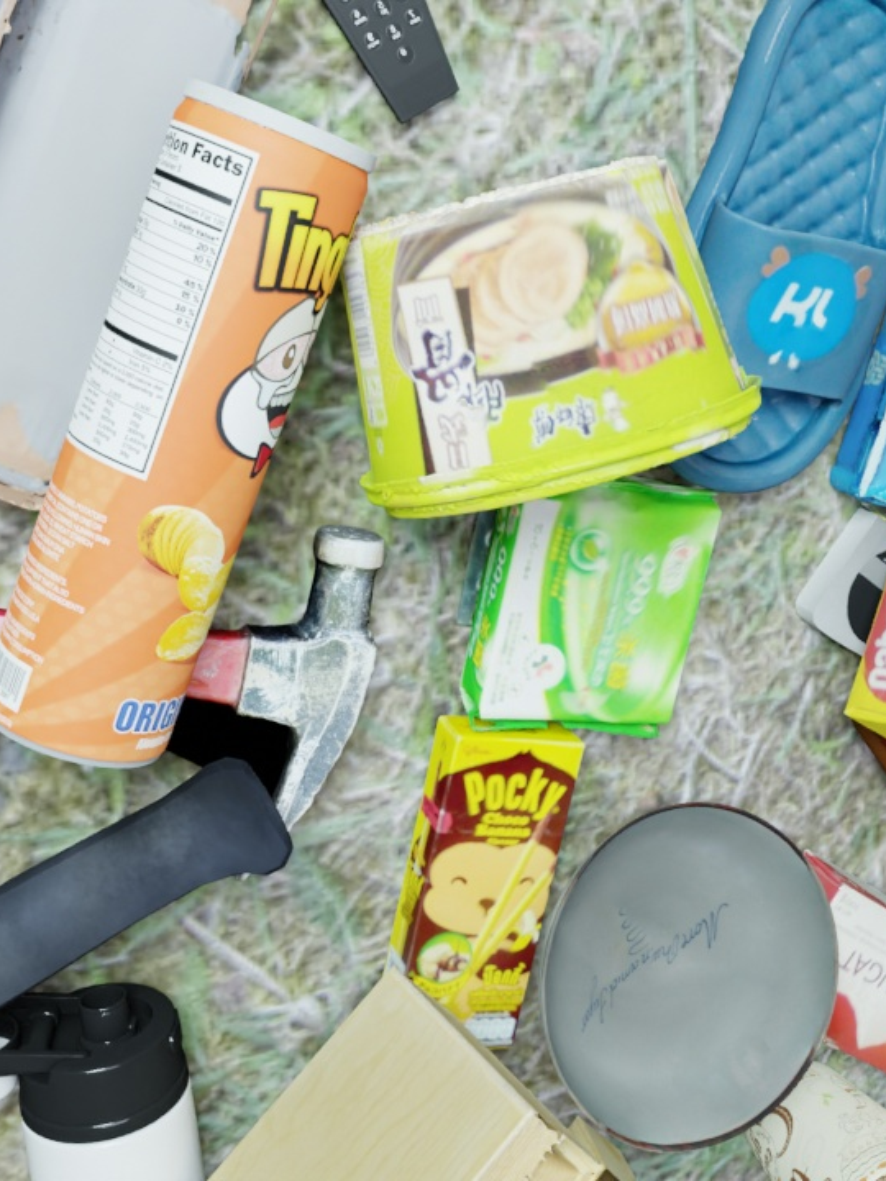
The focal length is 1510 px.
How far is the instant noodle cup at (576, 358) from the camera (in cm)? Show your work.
Edge pixels: (361, 477), (758, 379)
Real span ~ 14.3 cm
Span in the image = sqrt((758 - 361)**2 + (477 - 379)**2) = 409 px
Depth = focal length * real span / span in the image = 1510 * 14.3 / 409 = 52.8 cm
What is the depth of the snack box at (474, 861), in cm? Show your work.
Edge pixels: (551, 727), (482, 1043)
Real span ~ 14.0 cm
Span in the image = sqrt((551 - 482)**2 + (1043 - 727)**2) = 323 px
Depth = focal length * real span / span in the image = 1510 * 14.0 / 323 = 65.4 cm
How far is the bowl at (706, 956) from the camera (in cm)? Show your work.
Edge pixels: (688, 804), (688, 1148)
Real span ~ 15.5 cm
Span in the image = 1148 - 804 = 344 px
Depth = focal length * real span / span in the image = 1510 * 15.5 / 344 = 68.0 cm
